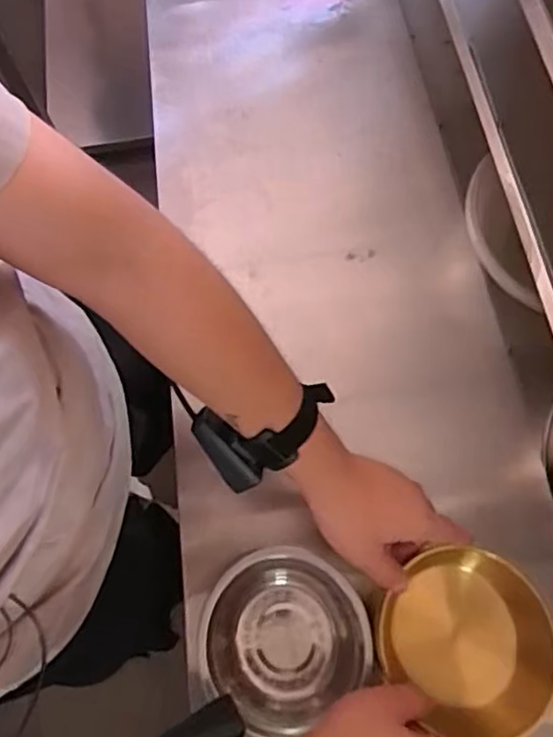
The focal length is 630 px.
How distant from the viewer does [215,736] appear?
49.3cm

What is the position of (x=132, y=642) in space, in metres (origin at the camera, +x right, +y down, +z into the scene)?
(-0.161, 0.293, 0.754)

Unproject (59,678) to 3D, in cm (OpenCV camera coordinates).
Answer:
(-23.6, 32.4, 73.6)

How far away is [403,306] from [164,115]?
1.450 feet

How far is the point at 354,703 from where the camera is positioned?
0.513 m

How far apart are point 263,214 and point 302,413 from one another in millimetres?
418

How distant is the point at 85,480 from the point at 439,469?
21.46 inches

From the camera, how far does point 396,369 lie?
85.5 cm

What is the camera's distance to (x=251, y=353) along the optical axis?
0.439 meters

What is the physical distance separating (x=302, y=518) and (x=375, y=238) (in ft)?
1.260

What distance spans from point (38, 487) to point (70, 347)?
11.7 centimetres

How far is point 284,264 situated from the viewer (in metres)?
0.825

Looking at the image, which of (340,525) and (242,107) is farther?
(242,107)

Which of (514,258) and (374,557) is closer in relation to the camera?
(374,557)

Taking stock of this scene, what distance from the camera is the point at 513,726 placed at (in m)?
0.550

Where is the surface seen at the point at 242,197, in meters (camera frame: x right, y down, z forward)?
(-0.047, -0.239, 0.836)

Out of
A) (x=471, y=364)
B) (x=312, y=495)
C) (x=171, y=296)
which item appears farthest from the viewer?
(x=471, y=364)

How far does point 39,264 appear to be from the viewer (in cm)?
35.7

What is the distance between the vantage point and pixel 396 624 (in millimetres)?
667

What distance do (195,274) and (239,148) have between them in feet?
1.666

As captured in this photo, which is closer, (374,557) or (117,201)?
(117,201)

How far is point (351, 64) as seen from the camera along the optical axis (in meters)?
0.930

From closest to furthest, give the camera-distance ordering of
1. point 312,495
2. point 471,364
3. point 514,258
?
point 312,495 → point 514,258 → point 471,364
